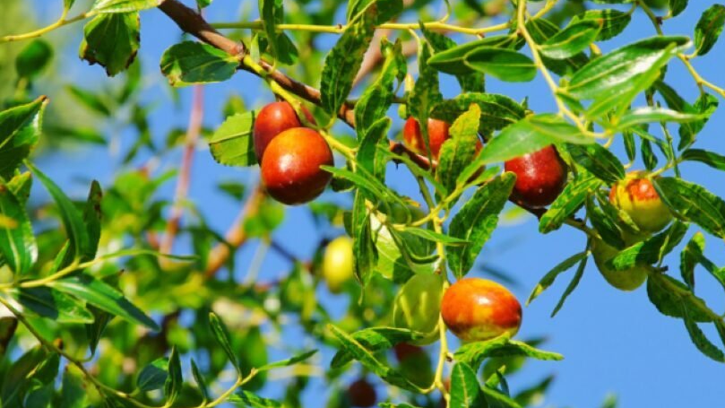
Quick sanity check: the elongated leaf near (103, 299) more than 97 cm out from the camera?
No.
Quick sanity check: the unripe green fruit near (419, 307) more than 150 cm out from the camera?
No.
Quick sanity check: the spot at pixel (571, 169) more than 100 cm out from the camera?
No.
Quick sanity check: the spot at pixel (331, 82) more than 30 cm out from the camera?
Yes.
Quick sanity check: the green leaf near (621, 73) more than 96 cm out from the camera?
No.
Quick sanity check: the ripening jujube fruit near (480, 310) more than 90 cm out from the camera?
No.
